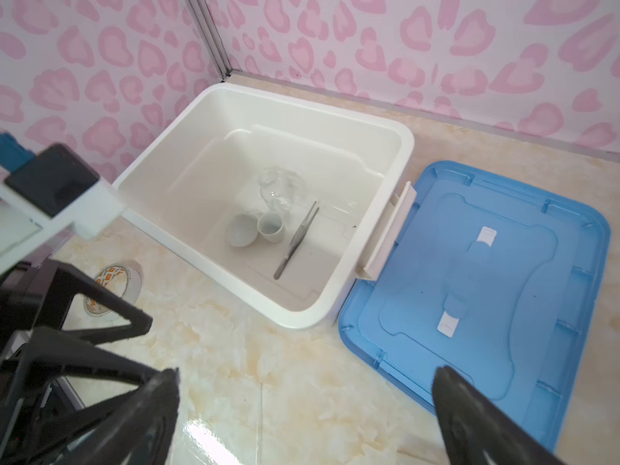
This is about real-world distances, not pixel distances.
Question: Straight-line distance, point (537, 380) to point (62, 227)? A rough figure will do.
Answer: 45 cm

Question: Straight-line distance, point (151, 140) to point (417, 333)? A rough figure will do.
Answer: 77 cm

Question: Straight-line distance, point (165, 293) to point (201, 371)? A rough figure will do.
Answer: 15 cm

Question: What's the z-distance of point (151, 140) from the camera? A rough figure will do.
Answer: 71 cm

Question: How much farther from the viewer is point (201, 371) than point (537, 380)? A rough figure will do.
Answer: 8 cm

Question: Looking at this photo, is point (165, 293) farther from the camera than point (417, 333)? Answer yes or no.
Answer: yes

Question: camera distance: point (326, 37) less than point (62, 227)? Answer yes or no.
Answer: no

